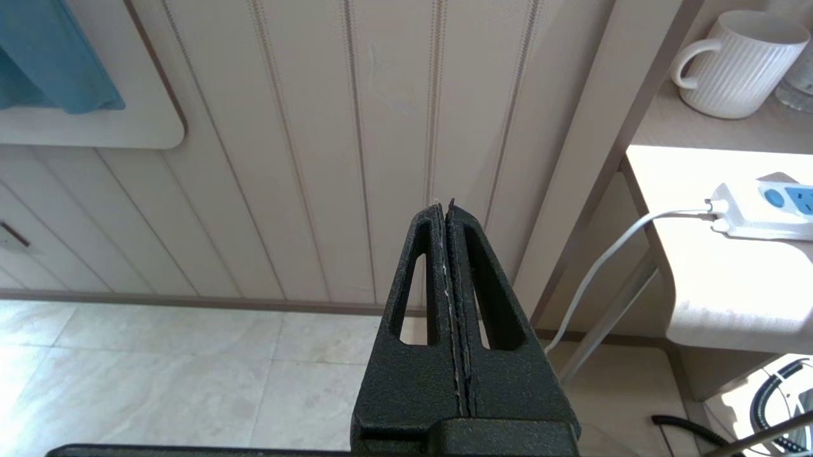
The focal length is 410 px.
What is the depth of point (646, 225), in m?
0.409
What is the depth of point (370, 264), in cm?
104.8
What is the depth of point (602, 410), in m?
1.000
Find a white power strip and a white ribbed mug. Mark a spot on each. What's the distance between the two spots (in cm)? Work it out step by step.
White power strip: at (763, 210), depth: about 37.1 cm
White ribbed mug: at (754, 43), depth: about 43.9 cm
Gap in the image plane: about 18.9 cm
Depth gap = 43.9 - 37.1 = 6.8 cm
Distance = sqrt(gap in the image plane^2 + depth gap^2) = sqrt(18.9^2 + 6.8^2) = 20.1 cm
